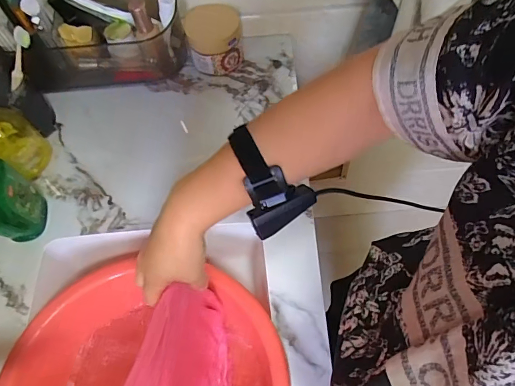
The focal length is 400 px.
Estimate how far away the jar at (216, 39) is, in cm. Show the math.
Edges: (214, 3), (214, 75)
Actual span: about 13.2 cm
Span in pixels = 75 - 3 = 72 px
Distance from the camera = focal length * actual span / span in pixels = 400 * 13.2 / 72 = 73.3 cm
